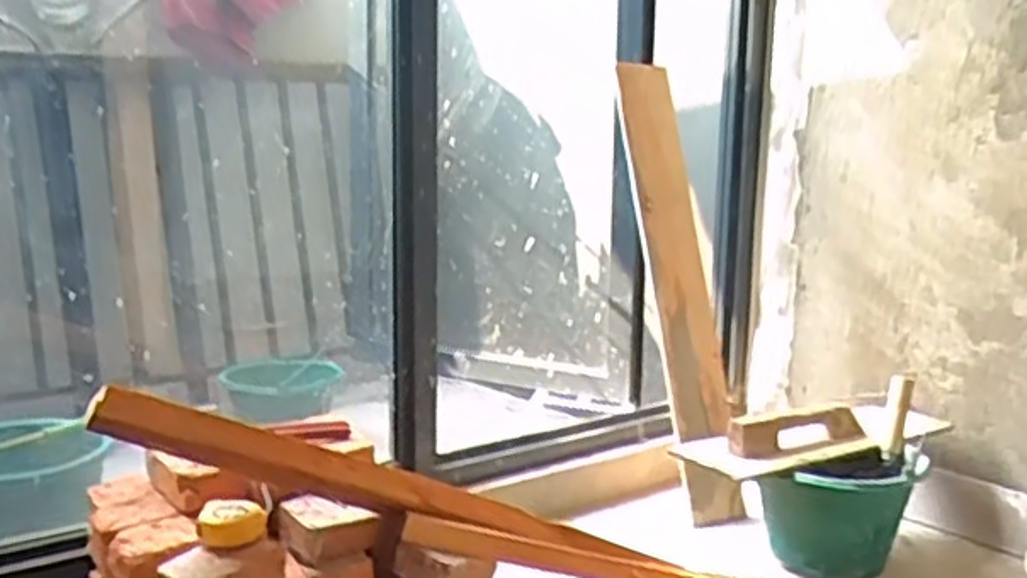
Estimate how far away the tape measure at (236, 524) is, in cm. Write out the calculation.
Edge pixels: (195, 524), (267, 524)
Actual span: about 7.9 cm
Apparent span = 267 - 195 = 72 px
Focal length: about 980 px
Distance from the camera = focal length * actual span / apparent span = 980 * 7.9 / 72 = 107.5 cm
